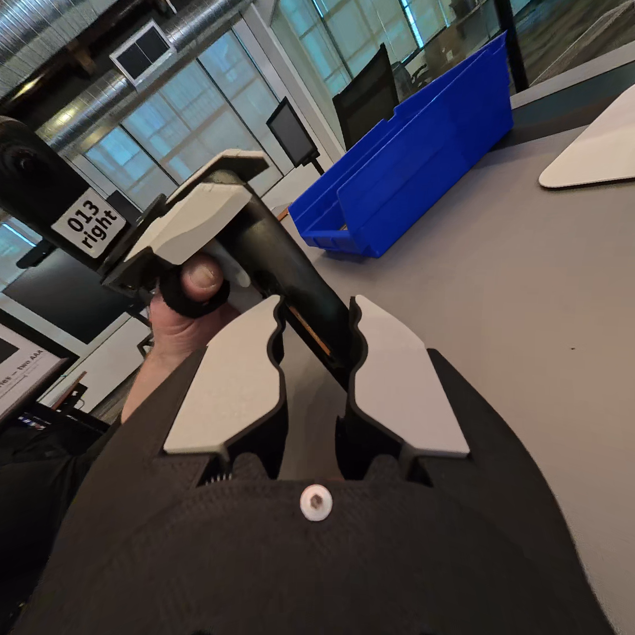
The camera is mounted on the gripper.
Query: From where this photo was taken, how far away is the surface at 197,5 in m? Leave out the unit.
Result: 3.30
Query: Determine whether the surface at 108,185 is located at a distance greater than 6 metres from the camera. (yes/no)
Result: No
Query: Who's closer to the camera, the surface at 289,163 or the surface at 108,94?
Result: surface at 108,94
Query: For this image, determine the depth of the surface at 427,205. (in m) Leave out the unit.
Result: 0.35
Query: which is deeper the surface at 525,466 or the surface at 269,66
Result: surface at 269,66
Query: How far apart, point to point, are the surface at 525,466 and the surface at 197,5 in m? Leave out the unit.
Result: 5.30
